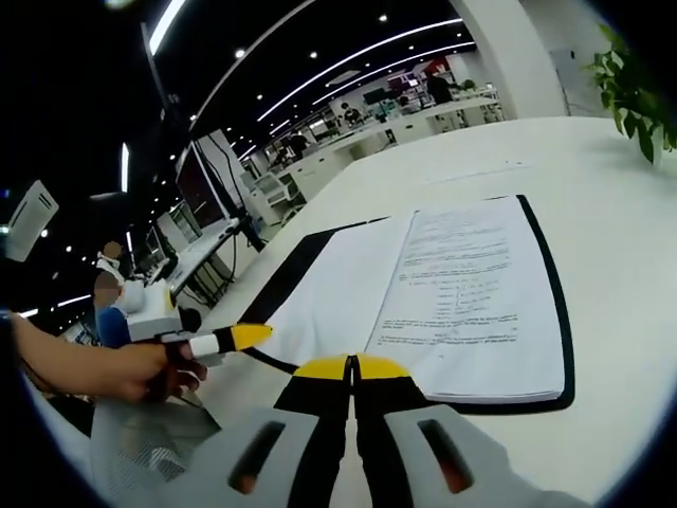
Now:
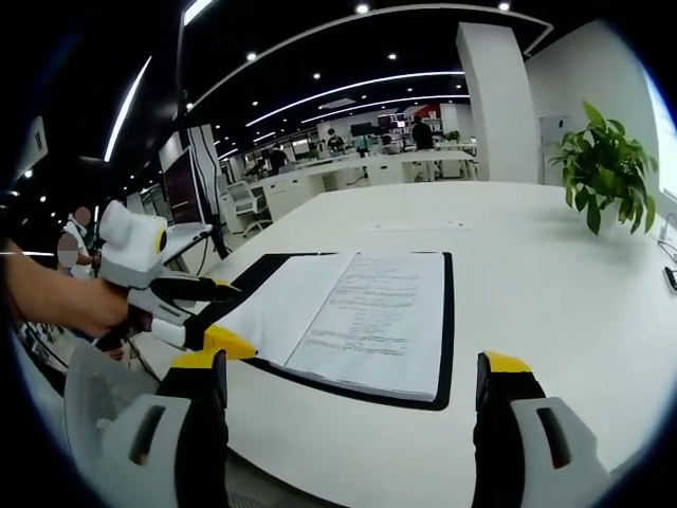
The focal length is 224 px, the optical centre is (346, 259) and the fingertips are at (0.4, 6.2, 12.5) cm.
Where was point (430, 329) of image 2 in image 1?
[539, 296]
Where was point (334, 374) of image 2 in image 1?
[429, 384]
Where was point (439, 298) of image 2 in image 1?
[536, 252]
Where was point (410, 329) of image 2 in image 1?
[517, 300]
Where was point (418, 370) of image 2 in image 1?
[540, 358]
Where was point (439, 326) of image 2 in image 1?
[548, 291]
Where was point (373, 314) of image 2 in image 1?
[462, 286]
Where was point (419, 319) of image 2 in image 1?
[522, 283]
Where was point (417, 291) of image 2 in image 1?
[508, 246]
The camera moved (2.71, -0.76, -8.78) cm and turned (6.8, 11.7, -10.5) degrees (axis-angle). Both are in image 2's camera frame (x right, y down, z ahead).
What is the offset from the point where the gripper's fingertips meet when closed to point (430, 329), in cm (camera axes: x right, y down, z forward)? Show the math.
In image 1: (539, 296)
Lens distortion: too large to triangulate
Depth by eye: about 25.7 cm
Right of the camera: about 10.4 cm
Down from the camera: about 8.7 cm
Offset = (right, down, depth) - fingertips = (10.4, 8.7, 25.7) - (0.4, 6.2, 12.5) = (10.0, 2.5, 13.2) cm
Between the fingers? no
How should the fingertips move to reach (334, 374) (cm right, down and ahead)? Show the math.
In image 1: (429, 384)
Lens distortion: too large to triangulate
Depth by eye: about 22.9 cm
Right of the camera: about -1.4 cm
Down from the camera: about 12.9 cm
Offset = (right, down, depth) - fingertips = (-1.4, 12.9, 22.9) - (0.4, 6.2, 12.5) = (-1.8, 6.7, 10.4) cm
Between the fingers? no
